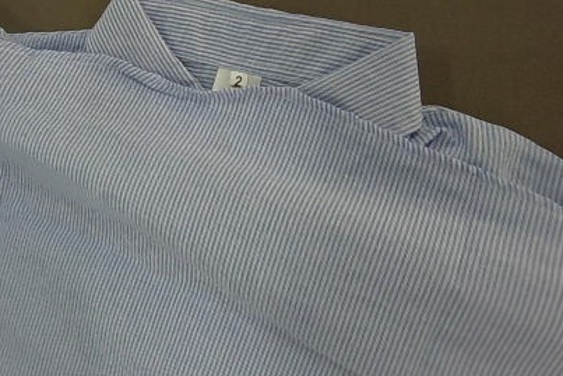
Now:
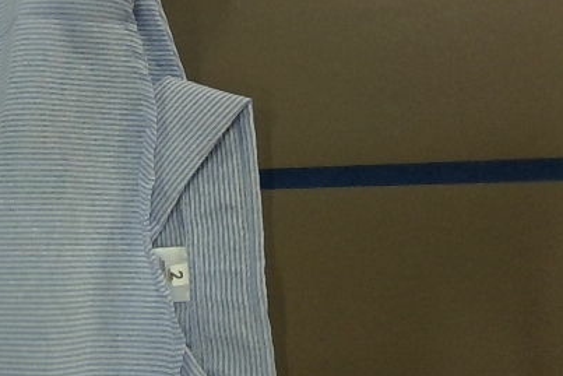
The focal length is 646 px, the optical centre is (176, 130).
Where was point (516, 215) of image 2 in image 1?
out of view
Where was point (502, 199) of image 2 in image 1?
out of view
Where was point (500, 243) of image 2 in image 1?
out of view
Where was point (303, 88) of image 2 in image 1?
out of view
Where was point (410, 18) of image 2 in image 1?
out of view
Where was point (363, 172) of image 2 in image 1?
out of view
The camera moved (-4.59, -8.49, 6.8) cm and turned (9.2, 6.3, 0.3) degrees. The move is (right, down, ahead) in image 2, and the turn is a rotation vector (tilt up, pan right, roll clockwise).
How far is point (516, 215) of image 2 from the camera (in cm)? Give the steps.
In image 1: out of view, so can't triangulate
Estimated depth ≈ 27.9 cm
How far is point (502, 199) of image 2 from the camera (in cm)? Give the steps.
In image 1: out of view, so can't triangulate
Estimated depth ≈ 28.2 cm
